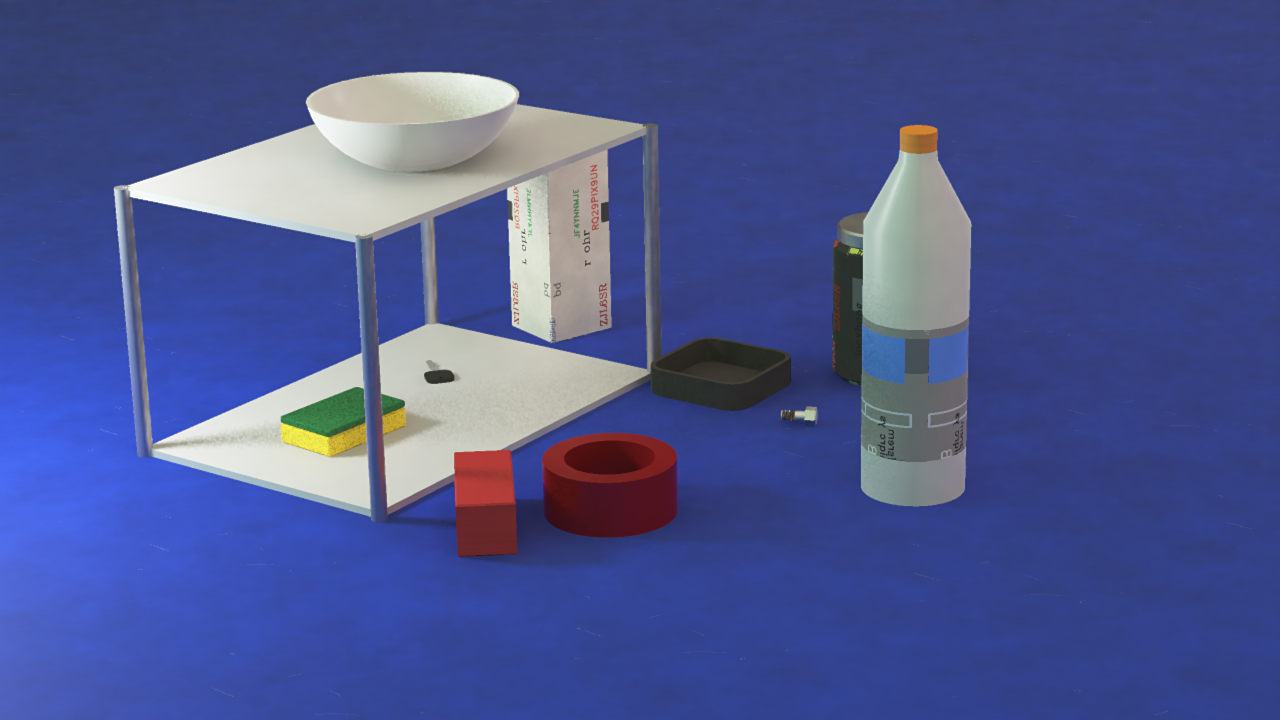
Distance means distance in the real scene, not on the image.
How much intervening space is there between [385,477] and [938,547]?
457 millimetres

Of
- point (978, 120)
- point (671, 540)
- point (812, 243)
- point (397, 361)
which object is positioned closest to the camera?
point (671, 540)

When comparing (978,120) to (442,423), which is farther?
(978,120)

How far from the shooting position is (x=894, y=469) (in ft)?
7.326

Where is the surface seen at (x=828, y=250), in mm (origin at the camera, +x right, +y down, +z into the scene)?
(204, -118, 2910)

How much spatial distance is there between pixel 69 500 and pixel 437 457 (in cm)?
31.5

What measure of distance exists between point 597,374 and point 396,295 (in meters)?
0.342

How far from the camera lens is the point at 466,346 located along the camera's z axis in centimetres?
261.7

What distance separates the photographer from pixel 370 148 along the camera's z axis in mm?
2287

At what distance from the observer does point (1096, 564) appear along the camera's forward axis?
2122 mm

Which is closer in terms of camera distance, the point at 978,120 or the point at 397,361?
the point at 397,361

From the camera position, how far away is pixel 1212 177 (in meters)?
3.150

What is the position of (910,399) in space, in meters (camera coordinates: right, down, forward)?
(0.222, 0.032, 2.208)

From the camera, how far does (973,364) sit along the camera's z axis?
2.562m

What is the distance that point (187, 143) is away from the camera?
11.090 ft

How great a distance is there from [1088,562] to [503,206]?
1143mm

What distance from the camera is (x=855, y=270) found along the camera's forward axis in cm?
247.1
